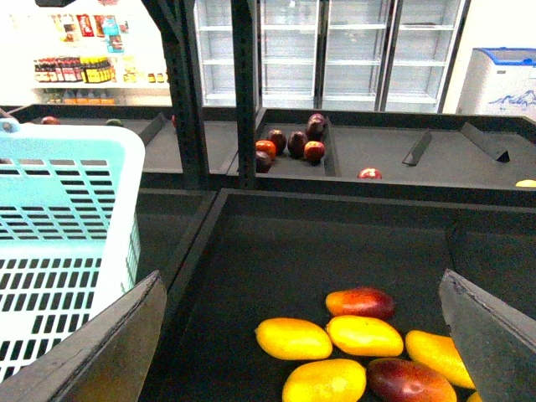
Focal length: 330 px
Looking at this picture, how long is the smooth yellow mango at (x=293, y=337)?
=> 4.6 inches
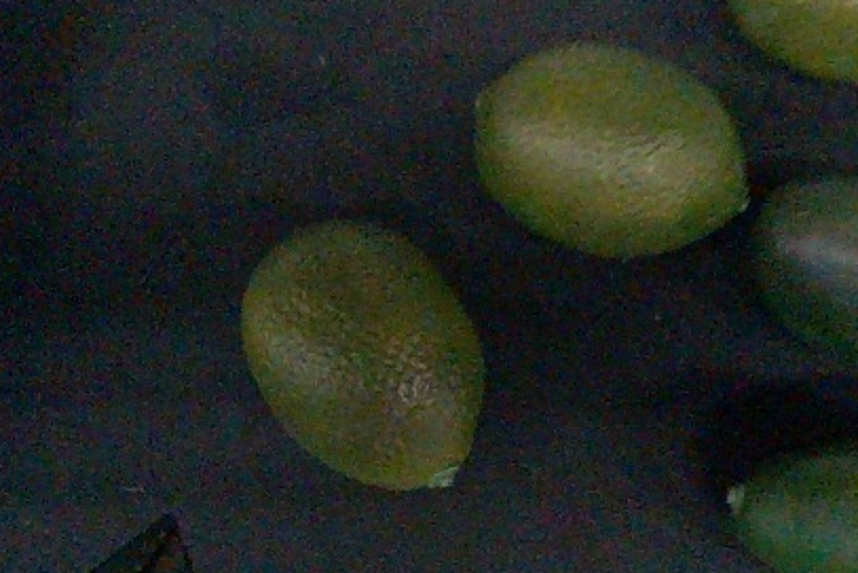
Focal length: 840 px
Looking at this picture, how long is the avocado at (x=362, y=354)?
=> 3.4 inches
